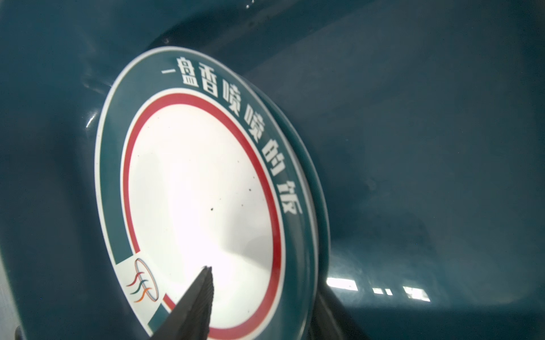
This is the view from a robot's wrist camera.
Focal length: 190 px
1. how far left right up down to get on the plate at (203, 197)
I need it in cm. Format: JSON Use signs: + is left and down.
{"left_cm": 3.6, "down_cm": -2.1}
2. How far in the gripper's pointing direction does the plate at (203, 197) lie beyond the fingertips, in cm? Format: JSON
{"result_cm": 3.5}
